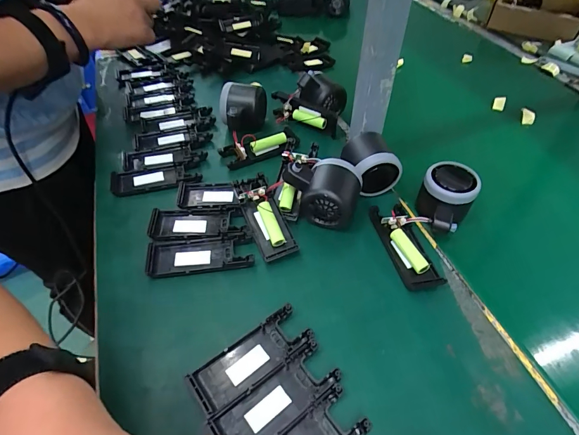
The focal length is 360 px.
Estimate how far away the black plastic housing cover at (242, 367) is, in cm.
29.5
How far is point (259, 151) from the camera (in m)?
0.452
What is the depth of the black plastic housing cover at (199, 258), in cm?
35.9
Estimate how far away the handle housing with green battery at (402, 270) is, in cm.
36.8
